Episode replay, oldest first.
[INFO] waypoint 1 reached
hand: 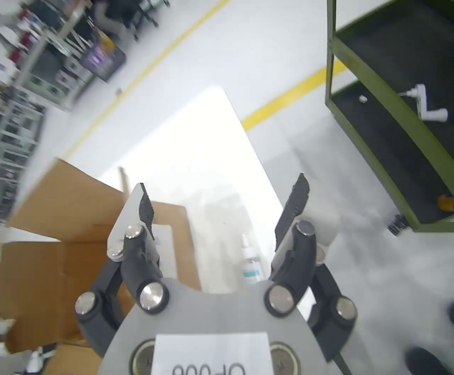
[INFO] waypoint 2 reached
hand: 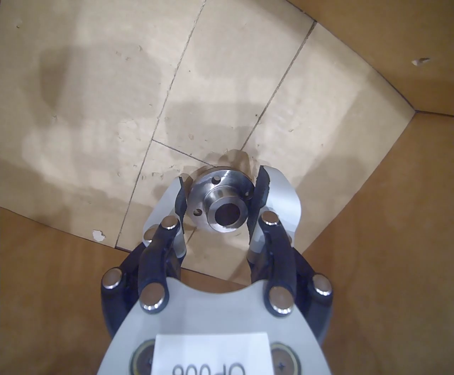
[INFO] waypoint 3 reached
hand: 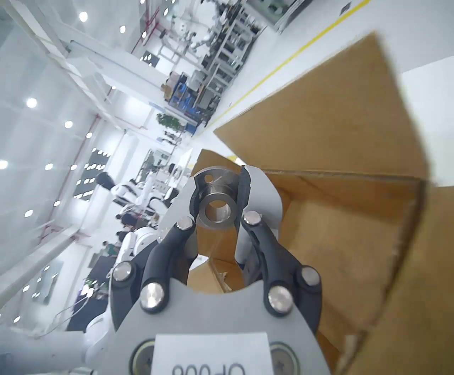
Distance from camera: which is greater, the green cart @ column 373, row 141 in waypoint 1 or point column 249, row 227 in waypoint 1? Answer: the green cart @ column 373, row 141 in waypoint 1
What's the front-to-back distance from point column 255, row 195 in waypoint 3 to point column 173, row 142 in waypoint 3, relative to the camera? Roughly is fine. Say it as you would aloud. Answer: seven hundred twenty-one centimetres
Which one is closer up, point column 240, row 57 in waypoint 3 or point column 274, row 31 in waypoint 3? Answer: point column 274, row 31 in waypoint 3
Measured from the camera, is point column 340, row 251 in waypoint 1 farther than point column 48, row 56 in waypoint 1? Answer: no
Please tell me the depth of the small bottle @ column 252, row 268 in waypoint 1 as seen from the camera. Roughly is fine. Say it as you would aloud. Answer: thirty-two centimetres
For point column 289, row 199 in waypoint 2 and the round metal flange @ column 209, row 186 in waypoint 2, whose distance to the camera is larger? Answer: the round metal flange @ column 209, row 186 in waypoint 2
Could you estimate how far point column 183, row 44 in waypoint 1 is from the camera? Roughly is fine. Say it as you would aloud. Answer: one hundred seventy-nine centimetres
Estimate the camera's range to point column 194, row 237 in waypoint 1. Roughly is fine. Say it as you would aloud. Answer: forty-one centimetres
